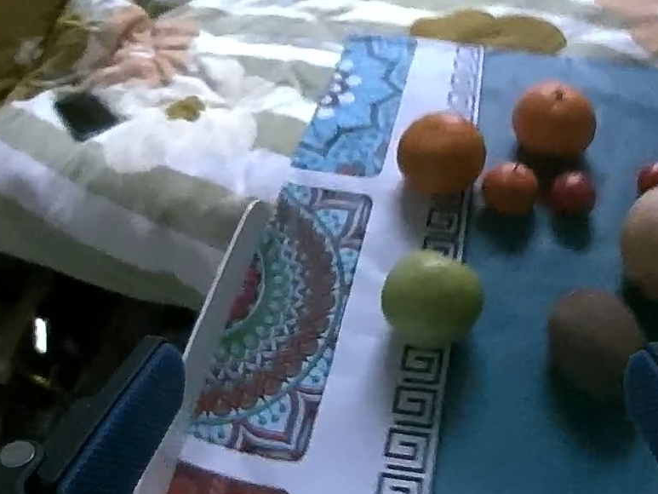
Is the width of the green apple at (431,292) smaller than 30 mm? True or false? false
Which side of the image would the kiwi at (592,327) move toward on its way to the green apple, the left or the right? left
